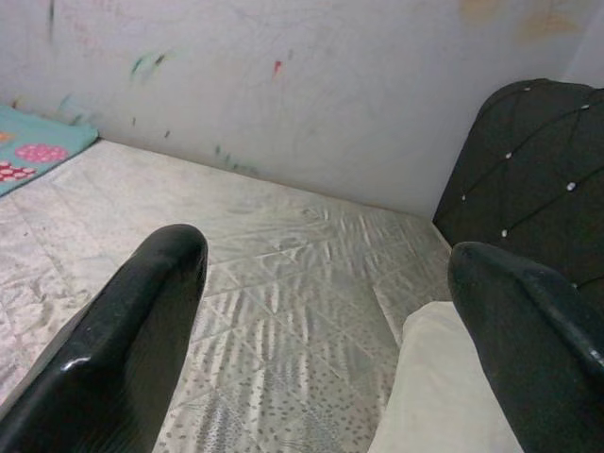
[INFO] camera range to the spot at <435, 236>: 1.28 m
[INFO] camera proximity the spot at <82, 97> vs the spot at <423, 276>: The spot at <423, 276>
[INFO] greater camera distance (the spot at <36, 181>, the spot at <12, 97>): The spot at <12, 97>
